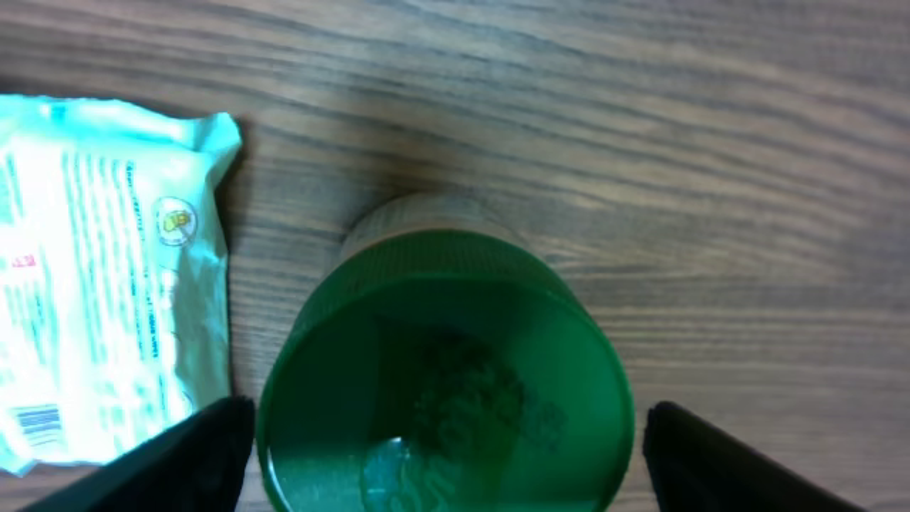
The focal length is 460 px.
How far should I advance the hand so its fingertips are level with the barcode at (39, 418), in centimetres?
3.2cm.
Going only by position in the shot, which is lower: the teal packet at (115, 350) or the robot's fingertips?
The robot's fingertips.
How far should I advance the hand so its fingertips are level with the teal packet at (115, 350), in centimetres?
3.6cm.
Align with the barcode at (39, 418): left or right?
Left.
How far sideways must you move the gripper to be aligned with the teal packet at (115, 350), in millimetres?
Left: 97mm.
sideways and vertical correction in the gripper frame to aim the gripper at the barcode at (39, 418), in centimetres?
Left: 12.5cm, down: 3.2cm.
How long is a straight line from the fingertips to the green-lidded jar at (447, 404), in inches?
0.8in.
